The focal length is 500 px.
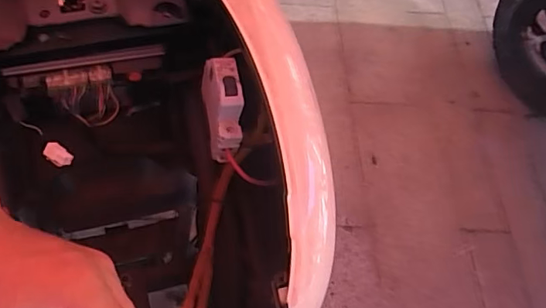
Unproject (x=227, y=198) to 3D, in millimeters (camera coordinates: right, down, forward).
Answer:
(-53, 51, 581)

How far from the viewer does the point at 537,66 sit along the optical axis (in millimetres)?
1184

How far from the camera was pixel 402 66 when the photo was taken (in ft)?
4.080

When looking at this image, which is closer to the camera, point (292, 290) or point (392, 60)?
point (292, 290)

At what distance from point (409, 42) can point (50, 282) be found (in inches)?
47.05

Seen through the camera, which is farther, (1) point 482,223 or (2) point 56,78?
(1) point 482,223

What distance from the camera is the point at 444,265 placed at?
3.408 ft

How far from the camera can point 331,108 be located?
115.9cm

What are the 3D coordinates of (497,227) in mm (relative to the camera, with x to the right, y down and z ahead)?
(449, 147, 1106)

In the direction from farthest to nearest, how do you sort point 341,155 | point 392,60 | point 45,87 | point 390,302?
point 392,60 → point 341,155 → point 390,302 → point 45,87

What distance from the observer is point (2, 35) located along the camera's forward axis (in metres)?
0.356

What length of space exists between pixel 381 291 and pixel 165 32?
0.726 meters

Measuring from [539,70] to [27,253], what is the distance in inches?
47.31

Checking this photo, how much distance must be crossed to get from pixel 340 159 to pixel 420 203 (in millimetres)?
181

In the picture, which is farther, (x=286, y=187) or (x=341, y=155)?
(x=341, y=155)

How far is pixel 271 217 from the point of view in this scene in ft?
1.890

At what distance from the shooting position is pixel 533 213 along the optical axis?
3.757ft

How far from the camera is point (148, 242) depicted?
2.355 ft

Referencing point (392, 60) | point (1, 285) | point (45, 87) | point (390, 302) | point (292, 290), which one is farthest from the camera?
point (392, 60)

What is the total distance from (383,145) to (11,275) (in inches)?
38.43

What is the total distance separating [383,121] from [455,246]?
294 mm

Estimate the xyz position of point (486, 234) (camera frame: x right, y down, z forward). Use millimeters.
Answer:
(422, 161, 1091)

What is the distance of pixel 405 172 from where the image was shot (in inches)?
43.75
